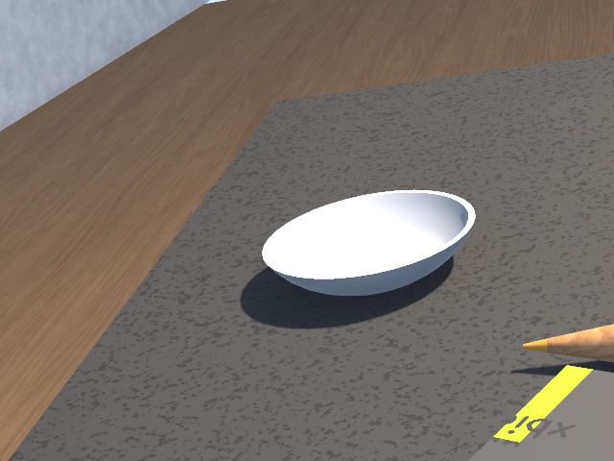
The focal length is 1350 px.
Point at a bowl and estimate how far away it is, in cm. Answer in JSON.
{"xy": [370, 241], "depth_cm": 61.6}
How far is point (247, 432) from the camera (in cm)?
48.4
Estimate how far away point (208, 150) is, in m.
3.506
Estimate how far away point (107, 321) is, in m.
2.591
